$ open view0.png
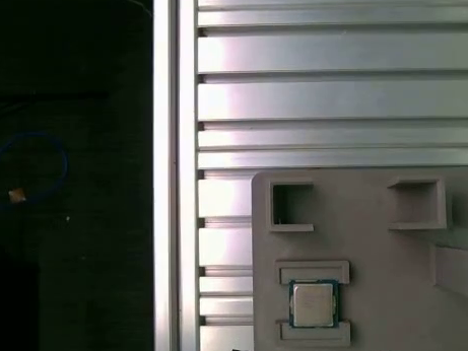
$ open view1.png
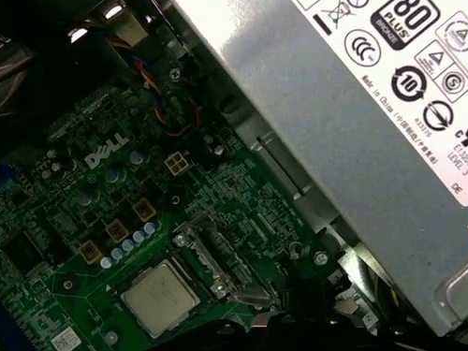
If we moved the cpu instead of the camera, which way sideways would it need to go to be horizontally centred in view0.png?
left
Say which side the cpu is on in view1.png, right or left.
left
